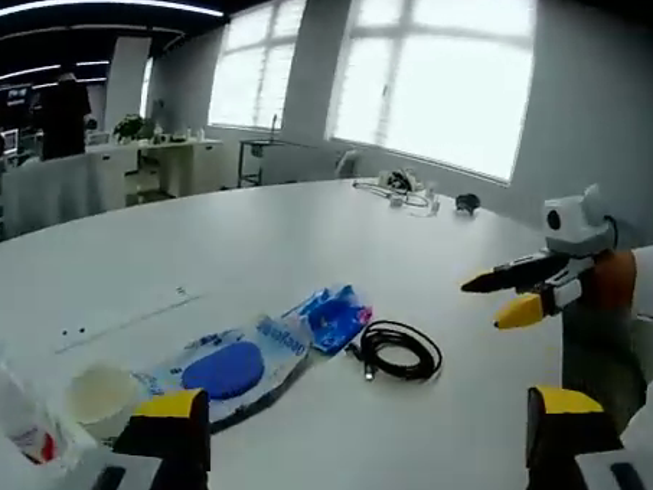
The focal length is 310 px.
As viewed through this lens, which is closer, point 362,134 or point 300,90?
point 362,134

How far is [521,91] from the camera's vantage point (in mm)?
1662

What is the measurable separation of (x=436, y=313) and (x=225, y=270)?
0.41 meters

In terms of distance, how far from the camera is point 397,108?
2.34m

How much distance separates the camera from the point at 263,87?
10.828 feet

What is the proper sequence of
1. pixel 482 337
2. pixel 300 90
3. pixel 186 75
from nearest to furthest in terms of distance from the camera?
pixel 482 337 → pixel 300 90 → pixel 186 75

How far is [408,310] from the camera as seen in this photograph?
1.720ft

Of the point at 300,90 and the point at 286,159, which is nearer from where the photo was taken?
the point at 286,159

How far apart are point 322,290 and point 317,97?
2.69 meters

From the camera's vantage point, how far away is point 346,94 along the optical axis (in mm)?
2617

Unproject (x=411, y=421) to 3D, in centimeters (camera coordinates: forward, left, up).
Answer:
(29.7, -9.3, -20.3)

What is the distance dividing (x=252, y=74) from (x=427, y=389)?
13.100 feet

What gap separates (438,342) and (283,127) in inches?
122.37

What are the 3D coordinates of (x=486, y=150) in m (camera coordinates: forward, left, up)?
(1.958, -1.164, 0.724)

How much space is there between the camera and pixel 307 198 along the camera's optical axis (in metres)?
1.18

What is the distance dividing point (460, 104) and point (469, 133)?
0.24 metres

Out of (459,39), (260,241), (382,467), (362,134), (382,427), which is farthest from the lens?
(362,134)

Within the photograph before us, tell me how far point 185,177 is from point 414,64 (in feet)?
8.90

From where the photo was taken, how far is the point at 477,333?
1.546 feet

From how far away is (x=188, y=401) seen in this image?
86 millimetres

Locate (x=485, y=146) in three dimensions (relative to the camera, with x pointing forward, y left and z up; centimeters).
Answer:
(195.7, -115.4, 75.8)

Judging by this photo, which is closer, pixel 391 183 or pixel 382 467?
pixel 382 467

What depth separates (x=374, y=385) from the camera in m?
0.35
